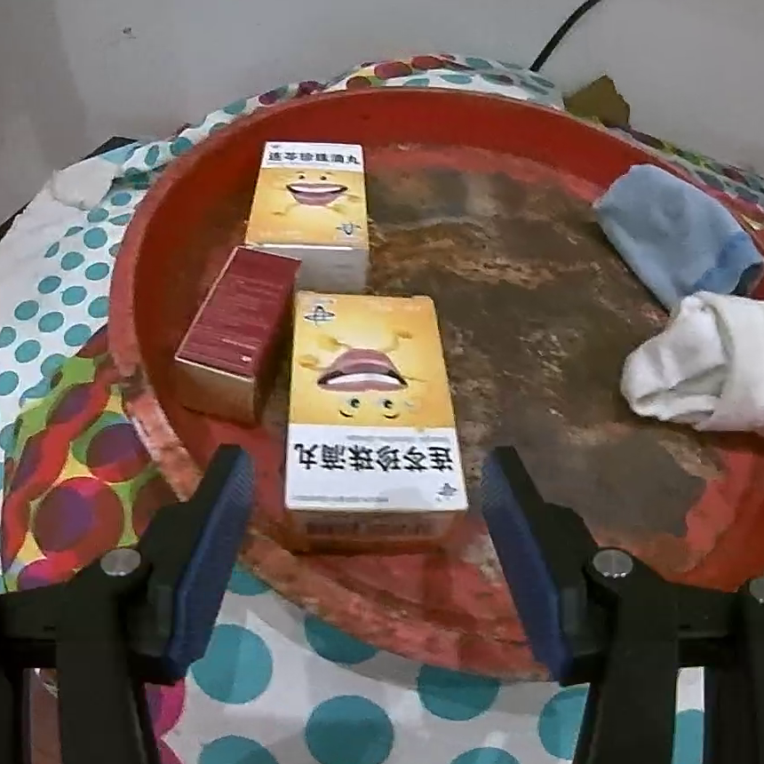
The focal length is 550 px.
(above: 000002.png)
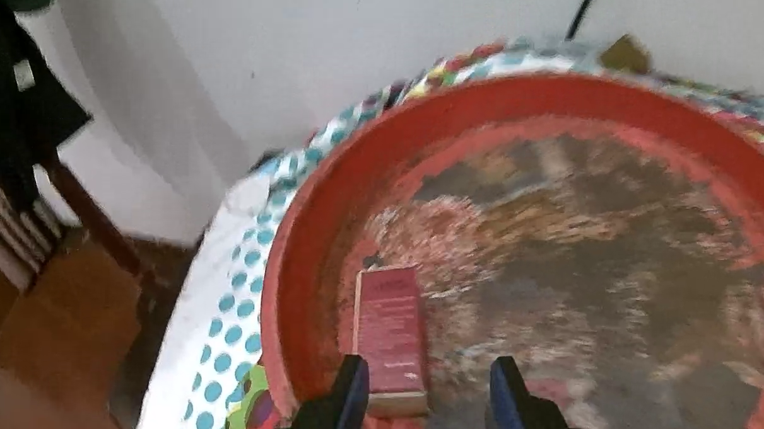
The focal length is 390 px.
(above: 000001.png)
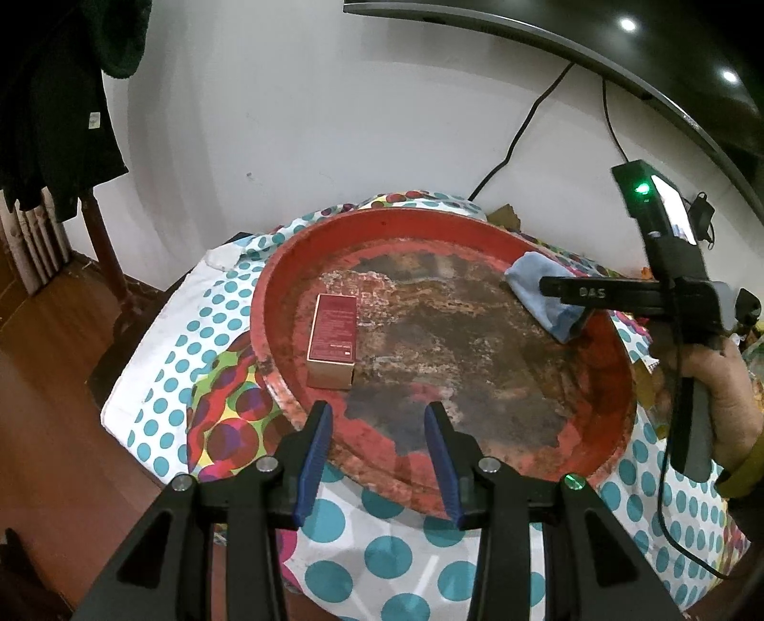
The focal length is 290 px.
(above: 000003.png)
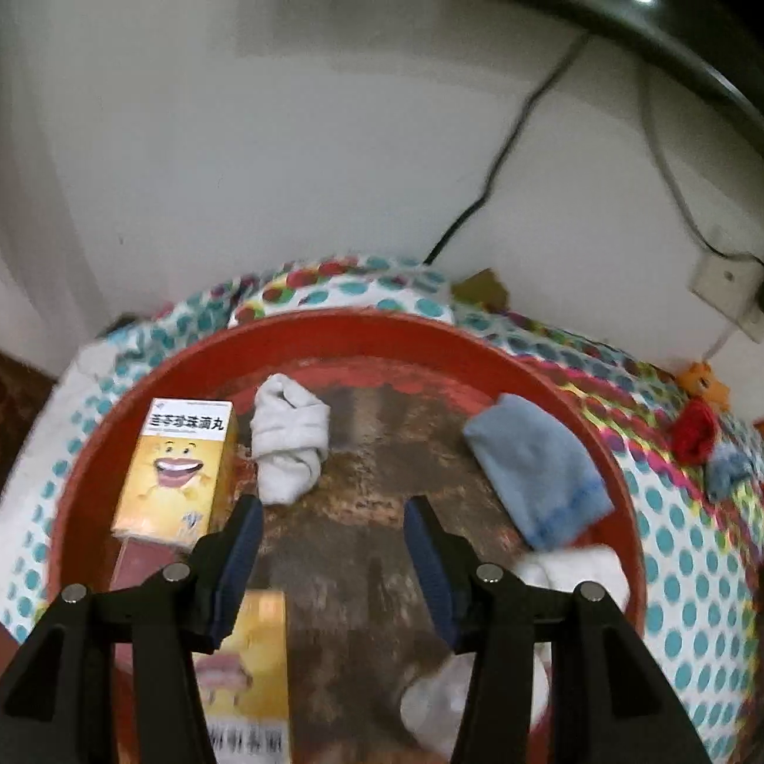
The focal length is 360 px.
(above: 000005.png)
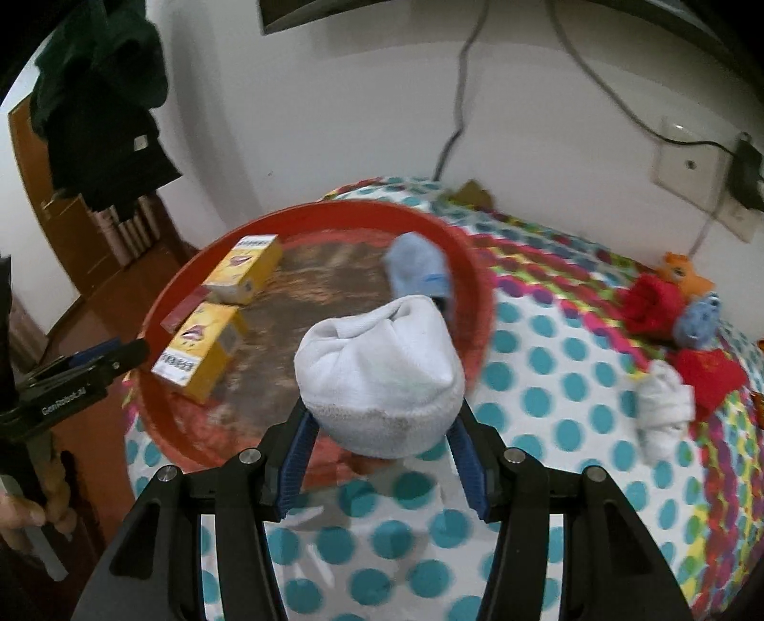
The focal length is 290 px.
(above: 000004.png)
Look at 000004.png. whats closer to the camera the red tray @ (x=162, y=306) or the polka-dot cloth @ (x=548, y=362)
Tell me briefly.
It's the polka-dot cloth.
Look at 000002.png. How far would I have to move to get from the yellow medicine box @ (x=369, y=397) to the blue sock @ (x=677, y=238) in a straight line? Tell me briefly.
Around 19.0 cm, point to point.
